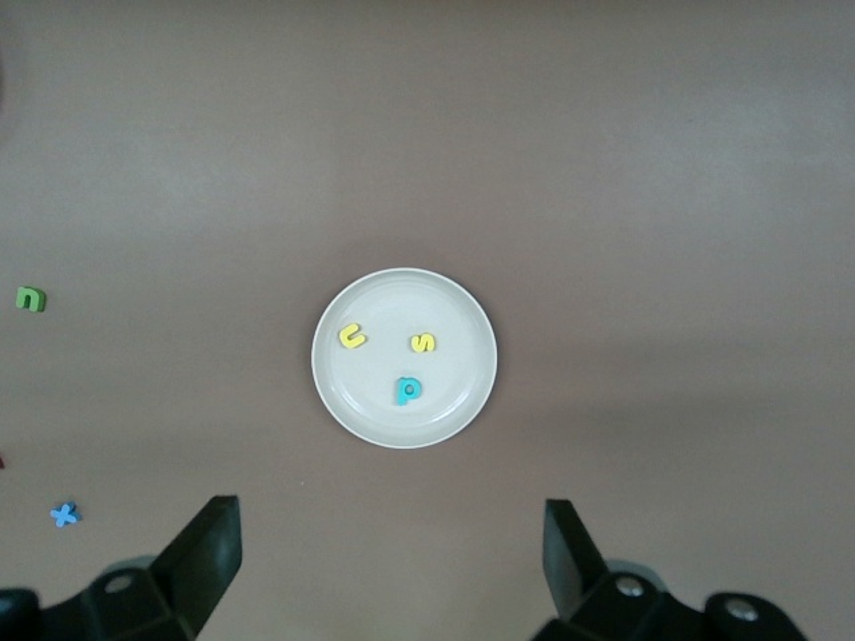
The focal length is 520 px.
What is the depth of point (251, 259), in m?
0.558
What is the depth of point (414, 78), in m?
0.533
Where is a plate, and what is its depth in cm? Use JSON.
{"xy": [405, 359], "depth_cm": 57.1}
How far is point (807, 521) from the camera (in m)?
0.607
